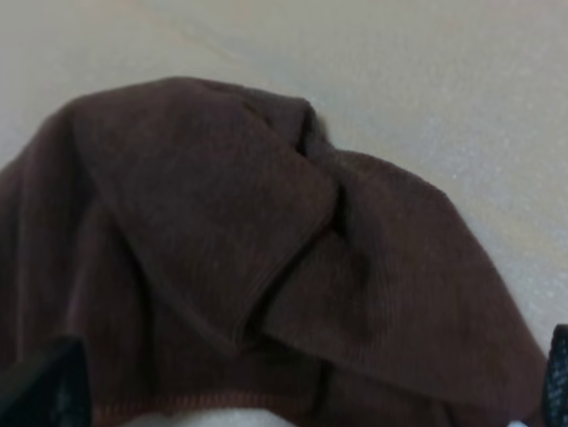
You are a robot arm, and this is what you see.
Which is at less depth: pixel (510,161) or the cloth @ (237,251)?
the cloth @ (237,251)
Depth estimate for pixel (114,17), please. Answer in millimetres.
approx. 216 millimetres
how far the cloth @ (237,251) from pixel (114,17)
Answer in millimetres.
approx. 107 millimetres
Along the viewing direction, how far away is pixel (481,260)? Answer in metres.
approx. 0.185 metres
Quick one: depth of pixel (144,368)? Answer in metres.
approx. 0.199 metres
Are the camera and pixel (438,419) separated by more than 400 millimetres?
no
